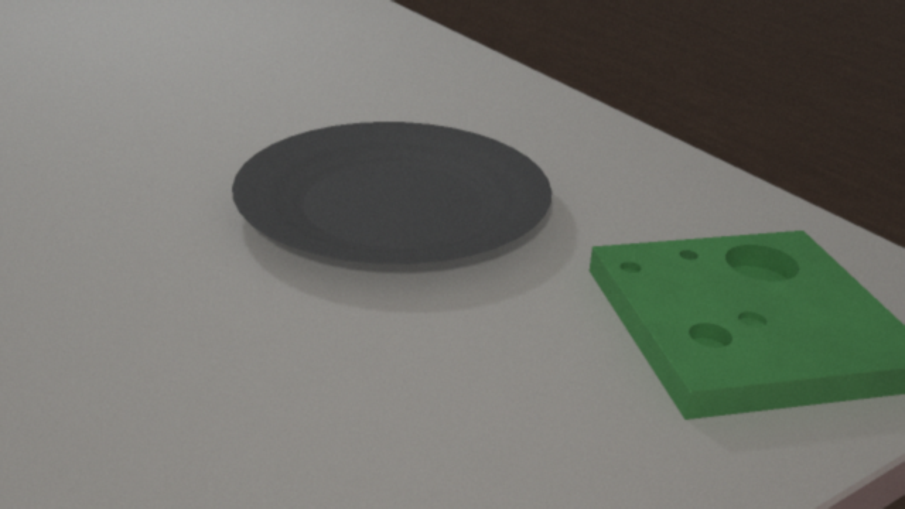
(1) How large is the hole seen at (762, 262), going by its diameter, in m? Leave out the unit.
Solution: 0.04
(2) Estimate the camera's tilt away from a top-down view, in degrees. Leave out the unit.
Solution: 60
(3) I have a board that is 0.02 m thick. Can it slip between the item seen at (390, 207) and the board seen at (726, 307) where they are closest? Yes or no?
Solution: Yes.
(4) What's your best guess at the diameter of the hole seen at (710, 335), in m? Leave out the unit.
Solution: 0.02
